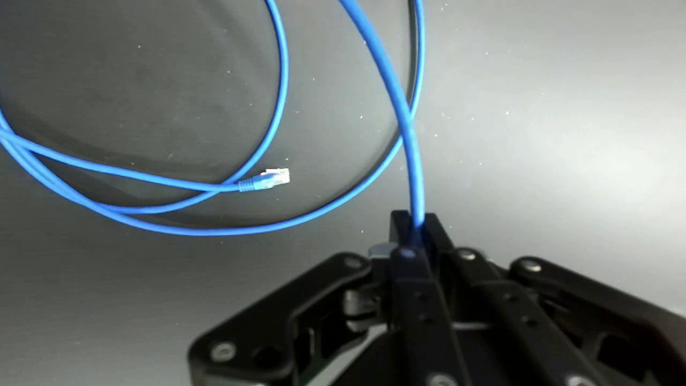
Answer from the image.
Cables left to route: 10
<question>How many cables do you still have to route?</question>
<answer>10 cables</answer>
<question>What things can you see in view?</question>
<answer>I can see a blue cable with a clear plug on its end, and my black gripper.</answer>
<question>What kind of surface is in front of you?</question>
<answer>It is a smooth, plain grey surface with a few small light specks on it.</answer>
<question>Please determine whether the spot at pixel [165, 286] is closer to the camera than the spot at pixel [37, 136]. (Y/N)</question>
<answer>N</answer>
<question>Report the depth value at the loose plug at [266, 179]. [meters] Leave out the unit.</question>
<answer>0.328</answer>
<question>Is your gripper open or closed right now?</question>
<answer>My gripper is closed on the blue cable.</answer>
